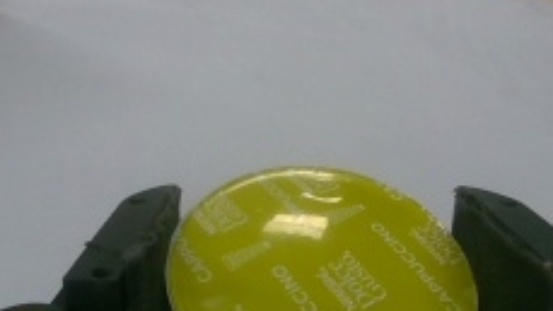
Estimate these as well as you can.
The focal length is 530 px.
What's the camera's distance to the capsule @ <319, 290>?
The distance from the camera to the capsule @ <319, 290> is 8.3 cm.
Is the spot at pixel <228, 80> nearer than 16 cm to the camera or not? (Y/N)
N
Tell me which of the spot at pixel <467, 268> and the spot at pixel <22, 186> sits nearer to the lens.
Of the spot at pixel <467, 268> and the spot at pixel <22, 186>, the camera is closer to the spot at pixel <467, 268>.
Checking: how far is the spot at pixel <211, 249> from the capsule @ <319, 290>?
The distance of the spot at pixel <211, 249> from the capsule @ <319, 290> is about 2.0 cm.
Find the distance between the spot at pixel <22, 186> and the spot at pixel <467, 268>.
Measured in 3D, the distance from the spot at pixel <22, 186> to the spot at pixel <467, 268> is 14.9 cm.
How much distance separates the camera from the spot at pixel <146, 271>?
The camera is separated from the spot at pixel <146, 271> by 7.7 cm.
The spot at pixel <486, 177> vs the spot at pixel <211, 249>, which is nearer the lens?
Of the spot at pixel <211, 249> and the spot at pixel <486, 177>, the one nearer the lens is the spot at pixel <211, 249>.
